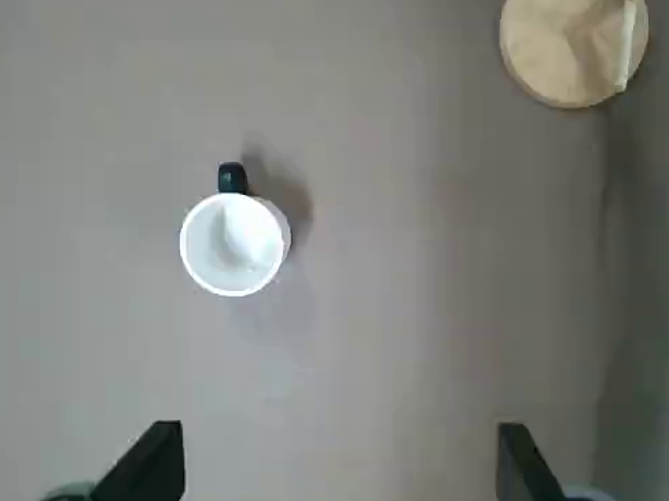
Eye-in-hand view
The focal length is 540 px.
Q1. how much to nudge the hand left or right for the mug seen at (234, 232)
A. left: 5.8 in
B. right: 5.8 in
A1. A.

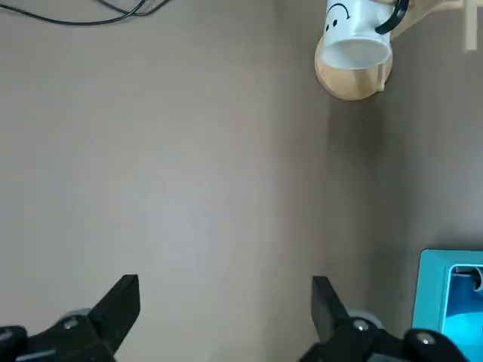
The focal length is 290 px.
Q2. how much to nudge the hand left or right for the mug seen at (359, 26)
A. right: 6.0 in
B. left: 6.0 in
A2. A.

